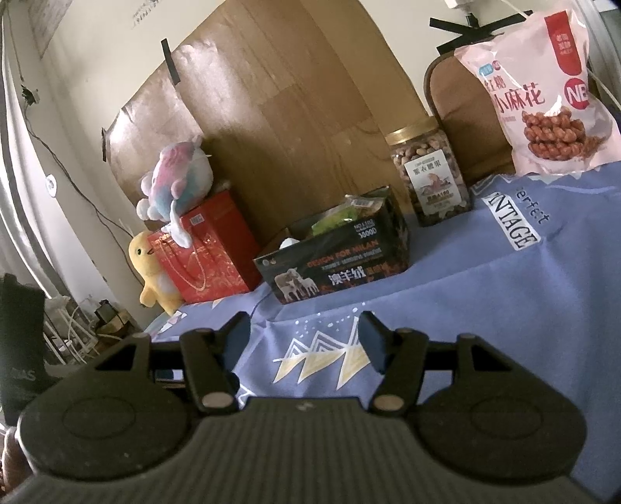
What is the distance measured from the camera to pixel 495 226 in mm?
300

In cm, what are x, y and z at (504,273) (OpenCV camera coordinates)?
(18.9, 2.2, 22.4)

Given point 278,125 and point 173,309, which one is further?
point 173,309

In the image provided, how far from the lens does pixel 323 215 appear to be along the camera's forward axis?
0.476 m

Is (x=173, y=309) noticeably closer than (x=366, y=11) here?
No

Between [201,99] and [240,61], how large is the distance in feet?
0.396

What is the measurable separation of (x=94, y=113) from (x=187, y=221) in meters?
0.524

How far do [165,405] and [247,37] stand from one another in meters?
0.572

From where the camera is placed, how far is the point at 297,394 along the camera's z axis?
247mm

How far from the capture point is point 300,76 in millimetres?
443

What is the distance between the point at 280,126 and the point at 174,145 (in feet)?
0.707

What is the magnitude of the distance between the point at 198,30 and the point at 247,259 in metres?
0.501

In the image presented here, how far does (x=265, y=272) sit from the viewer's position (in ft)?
1.362

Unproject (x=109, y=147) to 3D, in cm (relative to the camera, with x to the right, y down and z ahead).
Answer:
(-55.3, -29.2, 64.5)

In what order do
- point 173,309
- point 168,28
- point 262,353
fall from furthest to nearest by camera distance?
point 173,309 → point 168,28 → point 262,353

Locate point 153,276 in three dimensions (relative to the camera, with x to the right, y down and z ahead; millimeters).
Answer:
(-362, 63, 627)

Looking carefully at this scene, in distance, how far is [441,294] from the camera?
0.258 meters

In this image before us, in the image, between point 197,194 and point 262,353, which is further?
point 197,194

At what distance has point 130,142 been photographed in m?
0.615

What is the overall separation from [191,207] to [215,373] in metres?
0.510

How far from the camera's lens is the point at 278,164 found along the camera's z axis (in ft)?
1.799

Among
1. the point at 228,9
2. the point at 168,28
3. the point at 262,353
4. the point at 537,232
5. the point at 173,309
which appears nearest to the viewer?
the point at 537,232

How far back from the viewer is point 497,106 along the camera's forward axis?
1.073ft
